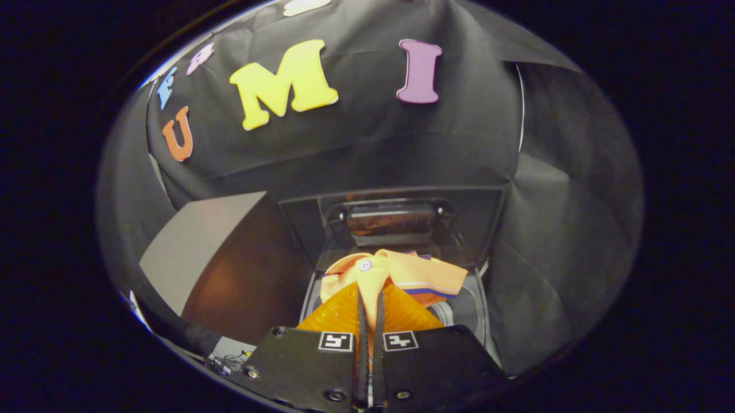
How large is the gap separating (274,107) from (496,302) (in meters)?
1.296

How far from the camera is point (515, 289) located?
538 mm

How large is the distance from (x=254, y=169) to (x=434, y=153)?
0.676 meters

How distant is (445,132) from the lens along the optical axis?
0.537 m

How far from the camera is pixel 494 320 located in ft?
1.981

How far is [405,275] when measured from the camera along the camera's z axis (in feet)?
0.445

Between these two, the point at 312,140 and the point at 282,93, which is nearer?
the point at 282,93

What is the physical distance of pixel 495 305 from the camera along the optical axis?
0.636 metres

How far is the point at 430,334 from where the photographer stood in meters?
0.062

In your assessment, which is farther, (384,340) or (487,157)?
(487,157)

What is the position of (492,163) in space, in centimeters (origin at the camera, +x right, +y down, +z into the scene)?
(44.4, -19.2, 55.9)

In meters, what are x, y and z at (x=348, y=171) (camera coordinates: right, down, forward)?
(-0.087, -0.151, 0.640)

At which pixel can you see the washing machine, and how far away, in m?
(476, 310), 0.255 m

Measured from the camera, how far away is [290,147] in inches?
21.79

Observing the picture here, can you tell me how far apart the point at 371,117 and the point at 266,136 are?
0.361 meters

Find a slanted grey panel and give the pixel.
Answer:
(195, 252)

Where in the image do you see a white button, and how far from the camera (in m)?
[364,265], 0.144 m

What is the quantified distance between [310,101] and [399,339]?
609 mm

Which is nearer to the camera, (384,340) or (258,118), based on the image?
(384,340)

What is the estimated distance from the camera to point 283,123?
484 mm
